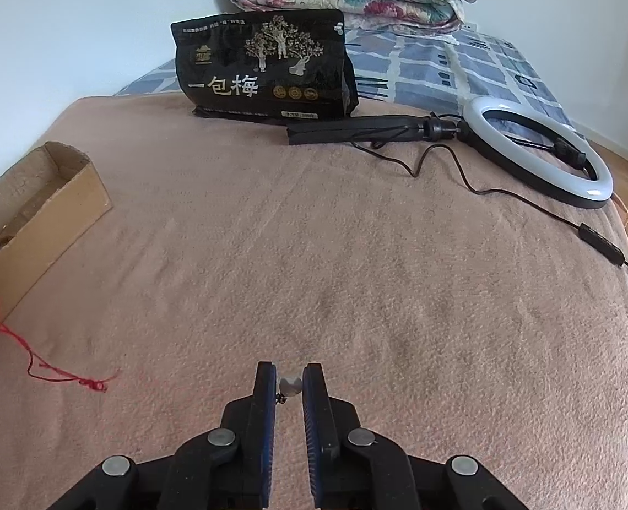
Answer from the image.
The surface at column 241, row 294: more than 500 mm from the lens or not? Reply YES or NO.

NO

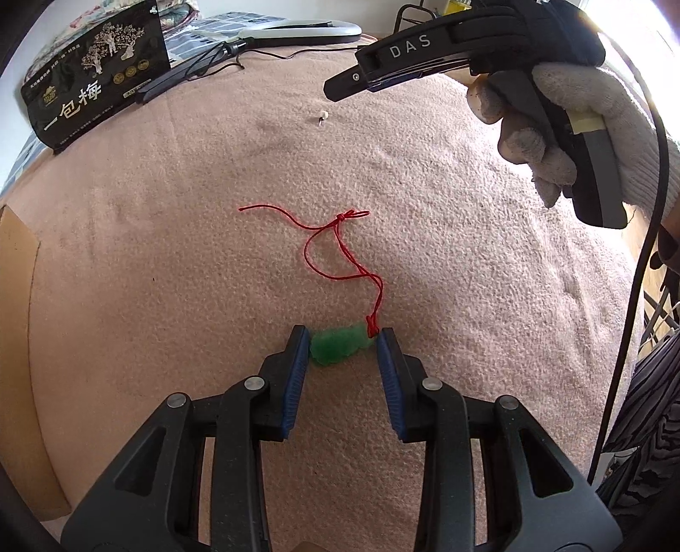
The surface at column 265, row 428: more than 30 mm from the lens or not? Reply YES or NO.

YES

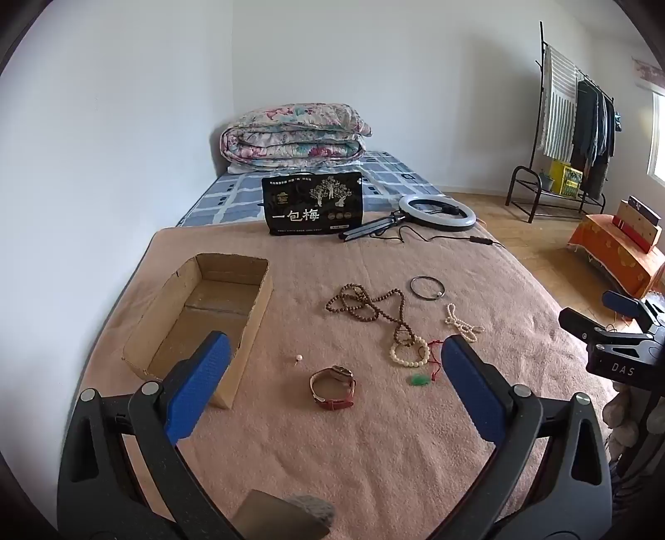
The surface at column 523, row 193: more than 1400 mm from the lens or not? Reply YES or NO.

YES

